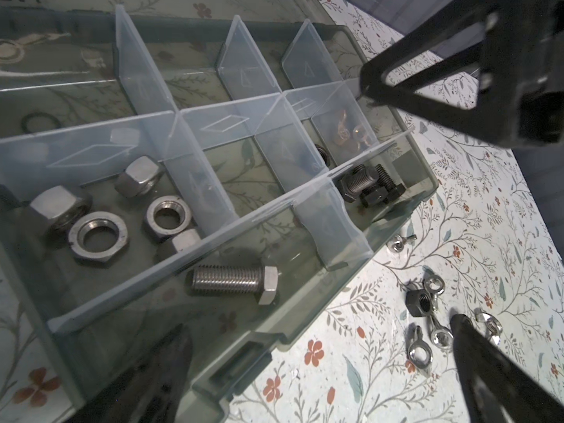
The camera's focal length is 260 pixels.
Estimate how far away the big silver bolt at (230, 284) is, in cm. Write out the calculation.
Actual size ≈ 5.2 cm
Opposite edges: (186, 284), (277, 285)
Size in pixels = √((277 - 186)² + (285 - 284)²) = 91 px
Depth = focal length · actual size / size in pixels = 260 · 5.2 / 91 = 14.9 cm
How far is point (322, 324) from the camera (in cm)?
20.2
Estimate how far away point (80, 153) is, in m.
0.12
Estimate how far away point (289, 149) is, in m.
0.20
